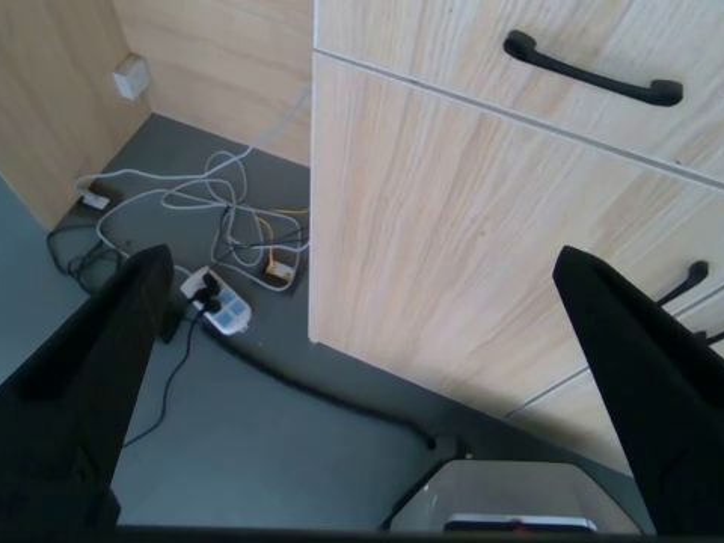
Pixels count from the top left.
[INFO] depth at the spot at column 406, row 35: 405 mm
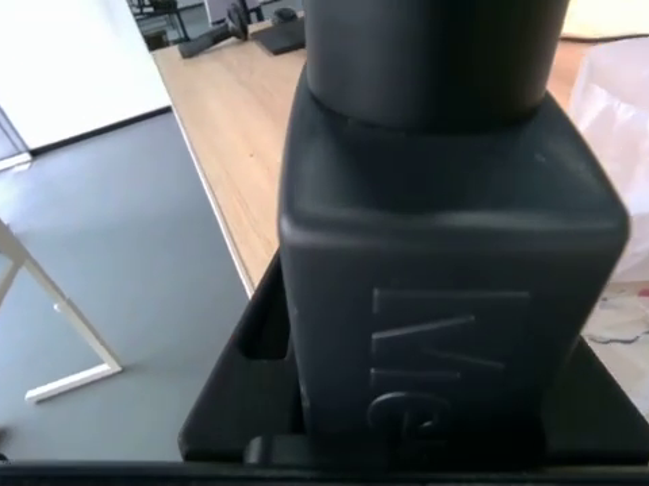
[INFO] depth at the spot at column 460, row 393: 64 mm
